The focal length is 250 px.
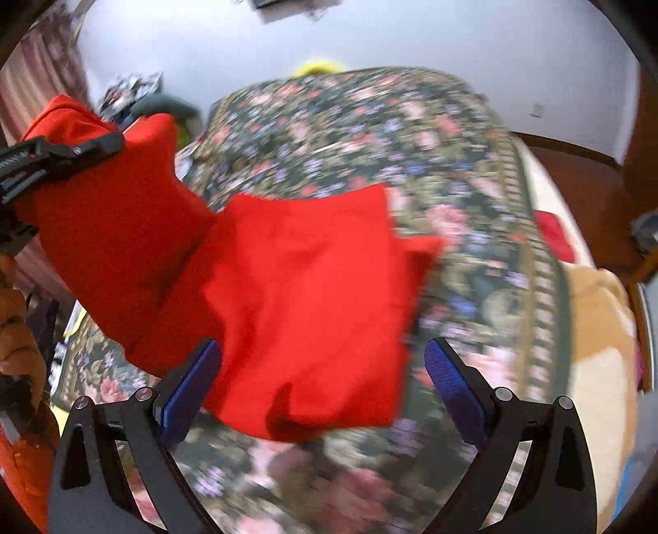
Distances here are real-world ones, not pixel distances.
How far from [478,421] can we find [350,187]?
27.6cm

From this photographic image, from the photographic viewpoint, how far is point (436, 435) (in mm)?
140

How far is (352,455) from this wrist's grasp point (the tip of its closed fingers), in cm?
9.5

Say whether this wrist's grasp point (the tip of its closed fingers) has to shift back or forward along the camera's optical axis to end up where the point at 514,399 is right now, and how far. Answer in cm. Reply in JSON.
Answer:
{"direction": "back", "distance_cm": 7.2}

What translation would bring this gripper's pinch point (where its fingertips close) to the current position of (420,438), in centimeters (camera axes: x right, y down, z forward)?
(6.9, 8.2, 1.2)

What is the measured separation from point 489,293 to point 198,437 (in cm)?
29.9

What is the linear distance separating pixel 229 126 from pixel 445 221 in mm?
527

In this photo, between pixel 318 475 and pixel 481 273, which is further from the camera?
pixel 481 273

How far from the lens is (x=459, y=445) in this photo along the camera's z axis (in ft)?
0.439

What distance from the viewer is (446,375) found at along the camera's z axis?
0.278 ft

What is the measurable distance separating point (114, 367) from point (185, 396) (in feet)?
1.174

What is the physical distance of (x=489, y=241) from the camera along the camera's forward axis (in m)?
0.229

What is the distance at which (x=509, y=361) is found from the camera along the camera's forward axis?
167 mm

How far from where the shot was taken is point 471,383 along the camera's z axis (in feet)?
0.233

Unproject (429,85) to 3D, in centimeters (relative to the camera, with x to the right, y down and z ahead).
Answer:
(23.8, -40.7, 40.7)

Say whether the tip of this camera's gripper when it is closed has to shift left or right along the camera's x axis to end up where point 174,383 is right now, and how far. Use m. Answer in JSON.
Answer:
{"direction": "left", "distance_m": 0.052}

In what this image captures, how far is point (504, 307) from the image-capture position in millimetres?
194

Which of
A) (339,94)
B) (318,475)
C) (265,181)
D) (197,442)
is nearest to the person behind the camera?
(318,475)

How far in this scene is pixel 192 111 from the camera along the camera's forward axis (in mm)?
1278

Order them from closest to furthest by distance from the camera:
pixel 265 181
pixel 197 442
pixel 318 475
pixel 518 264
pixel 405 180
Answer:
pixel 318 475, pixel 197 442, pixel 518 264, pixel 405 180, pixel 265 181

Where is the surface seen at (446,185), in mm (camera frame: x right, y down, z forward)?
(153, -105, 271)

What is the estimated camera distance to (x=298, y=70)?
106.2 cm

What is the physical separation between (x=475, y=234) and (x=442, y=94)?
1.242ft

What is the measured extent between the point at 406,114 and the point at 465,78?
1067 mm

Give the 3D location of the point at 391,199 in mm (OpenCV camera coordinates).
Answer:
(79, -81, 270)

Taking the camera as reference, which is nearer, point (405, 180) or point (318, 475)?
point (318, 475)

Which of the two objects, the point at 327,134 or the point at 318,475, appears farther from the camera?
the point at 327,134
